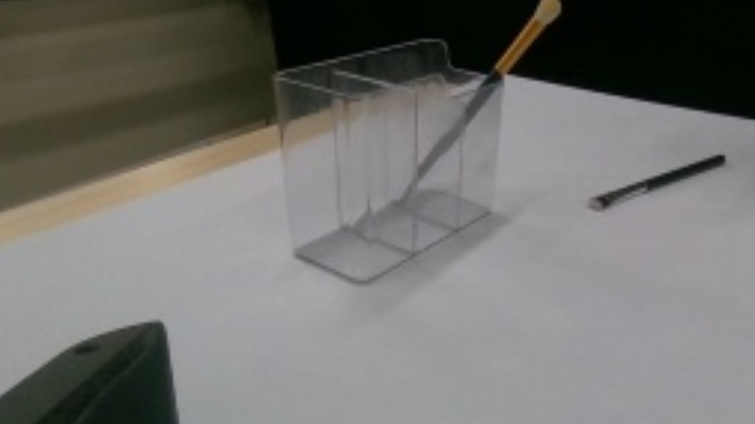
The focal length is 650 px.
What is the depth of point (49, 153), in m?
1.444
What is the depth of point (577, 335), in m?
0.308
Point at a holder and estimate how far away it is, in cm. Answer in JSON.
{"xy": [392, 153], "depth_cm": 32.1}
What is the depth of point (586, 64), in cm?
102.1
